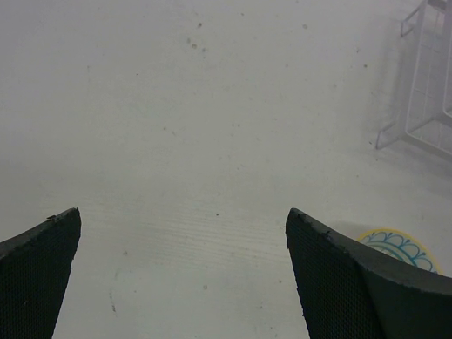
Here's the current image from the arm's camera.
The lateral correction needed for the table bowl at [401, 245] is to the right.
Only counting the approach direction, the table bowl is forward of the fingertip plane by 10.9 cm.
